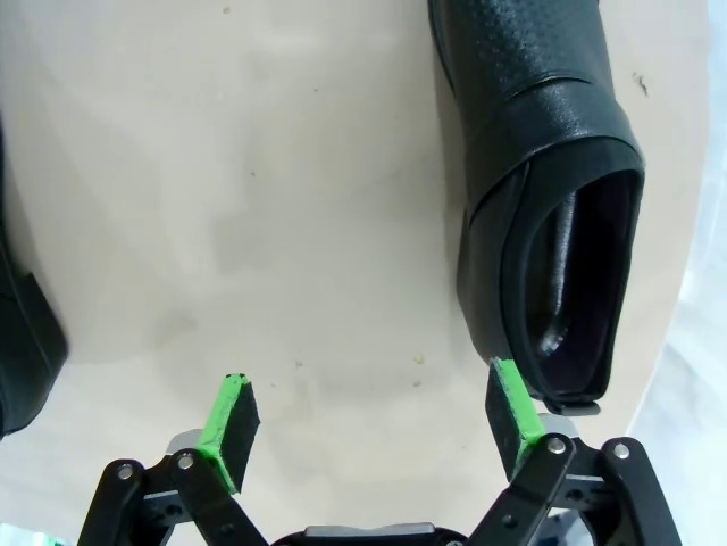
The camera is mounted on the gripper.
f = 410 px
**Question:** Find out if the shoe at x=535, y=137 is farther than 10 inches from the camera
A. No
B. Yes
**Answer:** A

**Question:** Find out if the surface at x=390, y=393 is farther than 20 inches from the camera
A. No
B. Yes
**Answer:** A

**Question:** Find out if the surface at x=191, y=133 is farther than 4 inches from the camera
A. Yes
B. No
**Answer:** A

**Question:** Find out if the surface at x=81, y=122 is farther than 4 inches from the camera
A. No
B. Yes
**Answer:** B

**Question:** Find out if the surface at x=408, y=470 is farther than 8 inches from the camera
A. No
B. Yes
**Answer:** B

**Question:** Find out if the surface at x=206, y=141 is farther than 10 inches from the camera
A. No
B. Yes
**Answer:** A

